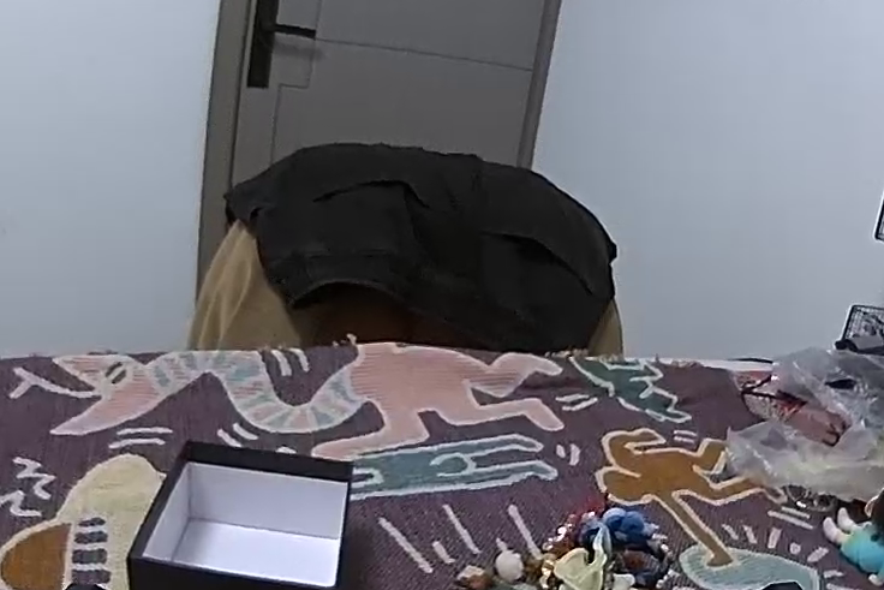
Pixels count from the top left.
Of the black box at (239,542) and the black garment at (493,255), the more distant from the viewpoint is the black garment.
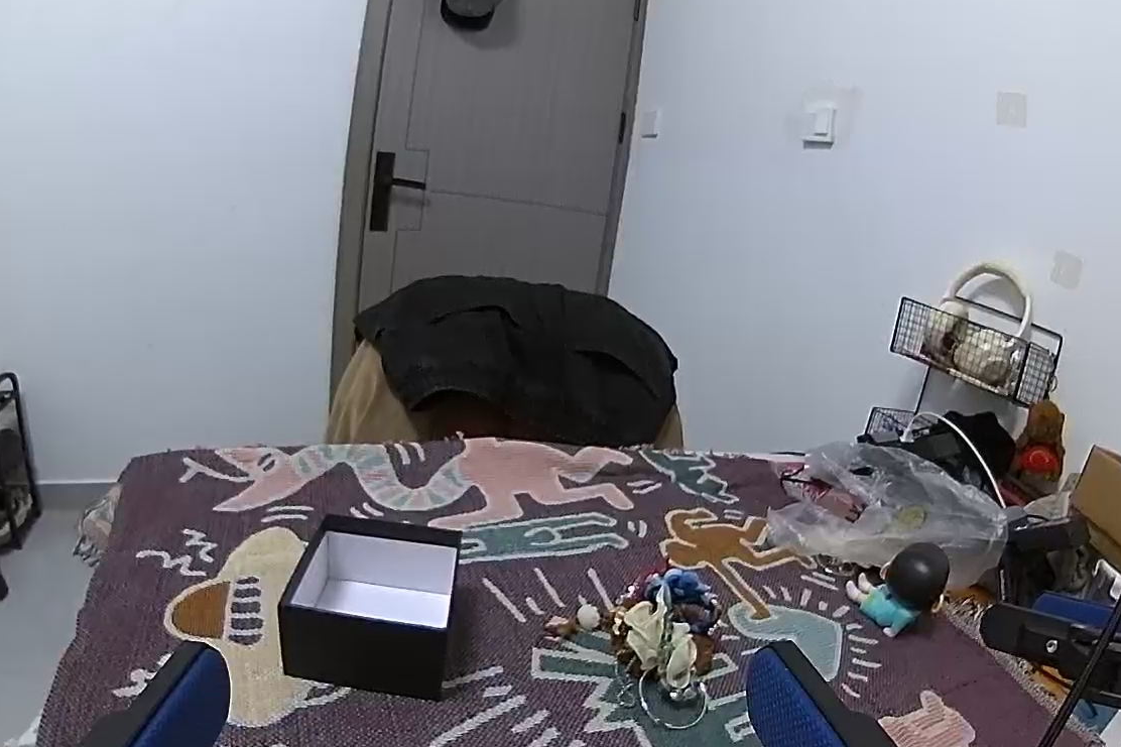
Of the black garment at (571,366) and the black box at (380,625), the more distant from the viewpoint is the black garment.
